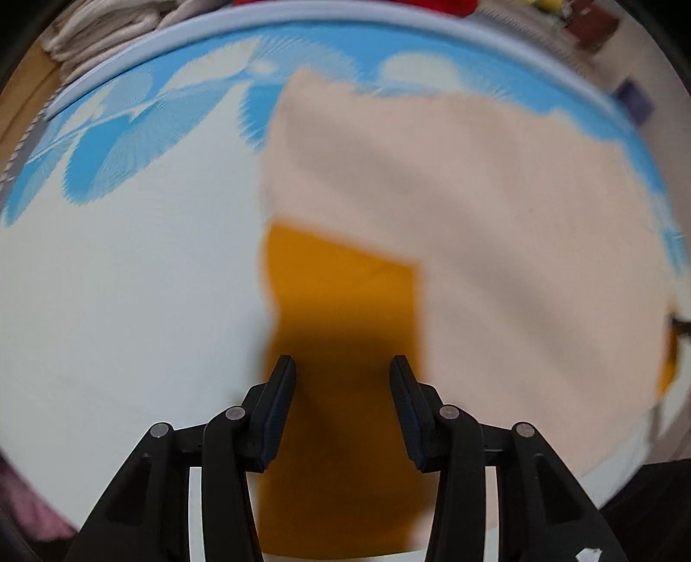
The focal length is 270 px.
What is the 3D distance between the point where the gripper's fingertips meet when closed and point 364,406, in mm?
30

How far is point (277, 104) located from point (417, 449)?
28.0cm

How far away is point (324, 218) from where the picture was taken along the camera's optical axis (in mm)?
175

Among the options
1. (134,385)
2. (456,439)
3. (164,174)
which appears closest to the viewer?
(456,439)

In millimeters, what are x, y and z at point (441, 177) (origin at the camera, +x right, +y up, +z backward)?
(75, 89, -183)

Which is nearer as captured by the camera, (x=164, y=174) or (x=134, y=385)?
(x=134, y=385)

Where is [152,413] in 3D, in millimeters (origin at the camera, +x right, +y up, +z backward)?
(-140, -87, -142)

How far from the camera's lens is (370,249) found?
0.554ft

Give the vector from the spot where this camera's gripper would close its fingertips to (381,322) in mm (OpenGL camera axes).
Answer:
(21, 18, -24)

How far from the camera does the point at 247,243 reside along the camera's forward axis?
174 millimetres

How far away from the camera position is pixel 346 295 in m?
0.157

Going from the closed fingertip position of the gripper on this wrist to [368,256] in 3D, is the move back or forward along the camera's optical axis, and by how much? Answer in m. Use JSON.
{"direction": "forward", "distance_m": 0.037}

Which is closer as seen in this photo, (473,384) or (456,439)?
(456,439)

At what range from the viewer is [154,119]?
19.9cm

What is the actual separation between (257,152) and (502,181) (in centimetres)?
21.3

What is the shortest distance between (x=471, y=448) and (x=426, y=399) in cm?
2.9

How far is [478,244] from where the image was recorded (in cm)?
17.5

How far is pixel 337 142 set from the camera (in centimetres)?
18.4

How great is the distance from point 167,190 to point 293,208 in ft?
0.391

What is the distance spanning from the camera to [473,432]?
67 mm

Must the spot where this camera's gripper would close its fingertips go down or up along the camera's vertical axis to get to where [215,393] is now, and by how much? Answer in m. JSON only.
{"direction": "down", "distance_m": 0.031}

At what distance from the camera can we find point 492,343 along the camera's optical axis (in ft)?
0.531

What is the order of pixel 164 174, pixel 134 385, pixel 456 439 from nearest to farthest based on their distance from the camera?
pixel 456 439, pixel 134 385, pixel 164 174

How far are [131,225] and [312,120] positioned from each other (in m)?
0.180

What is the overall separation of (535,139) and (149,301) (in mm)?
423

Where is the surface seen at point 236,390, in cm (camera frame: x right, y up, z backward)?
(-6.9, -6.2, -15.2)

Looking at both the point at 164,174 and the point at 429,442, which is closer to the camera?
the point at 429,442
